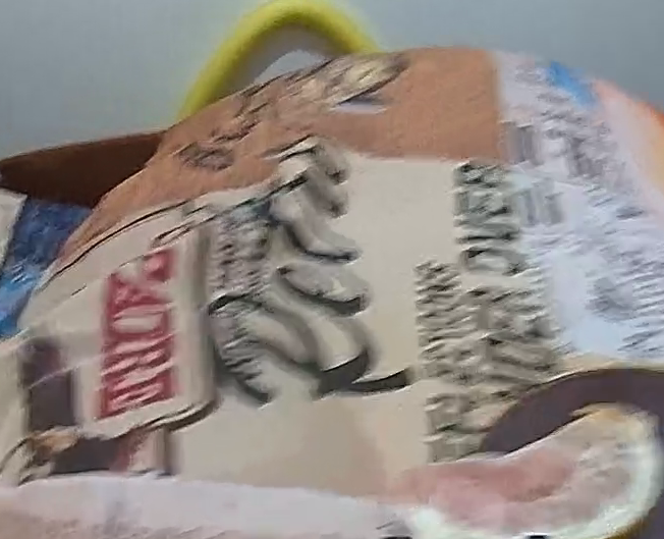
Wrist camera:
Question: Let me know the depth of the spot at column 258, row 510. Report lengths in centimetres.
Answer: 20.5 cm

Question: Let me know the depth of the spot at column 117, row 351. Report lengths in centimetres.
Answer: 29.1 cm

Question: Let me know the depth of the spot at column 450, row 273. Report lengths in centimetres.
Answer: 39.1 cm

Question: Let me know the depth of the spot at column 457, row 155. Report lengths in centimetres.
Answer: 48.8 cm

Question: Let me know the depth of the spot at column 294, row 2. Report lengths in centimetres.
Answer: 128.3 cm

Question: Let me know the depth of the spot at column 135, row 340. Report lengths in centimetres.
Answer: 29.8 cm

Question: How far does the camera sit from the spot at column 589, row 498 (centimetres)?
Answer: 18.7 cm

